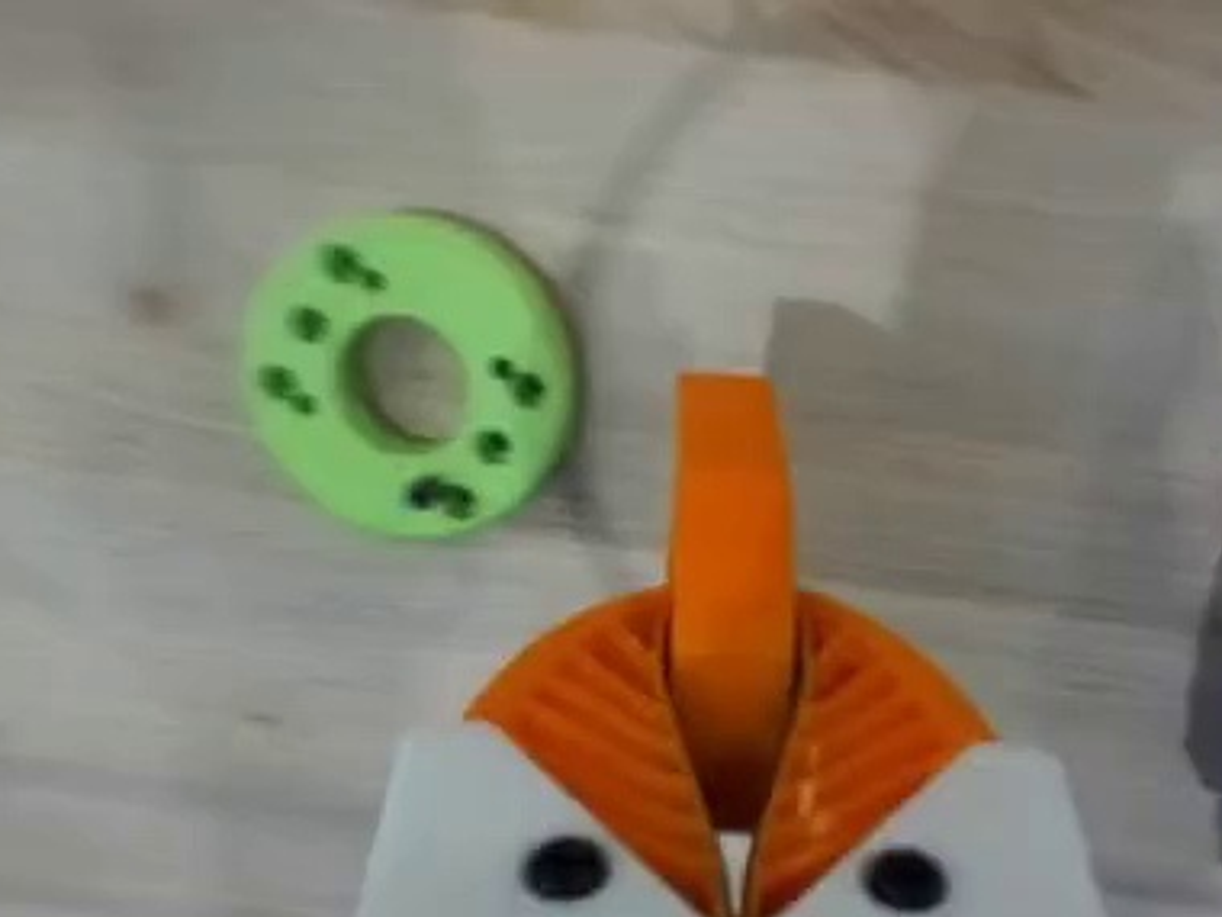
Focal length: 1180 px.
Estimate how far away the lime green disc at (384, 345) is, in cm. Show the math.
Physical span ≈ 8.7 cm
Opposite edges: (291, 252), (529, 491)
Apparent span = √((529 − 291)² + (491 − 252)²) = 337 px
Distance from the camera = focal length × physical span / apparent span = 1180 × 8.7 / 337 = 30.5 cm
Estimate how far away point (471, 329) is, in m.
0.309
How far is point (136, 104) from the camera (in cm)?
31.5
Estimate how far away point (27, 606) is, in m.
0.369
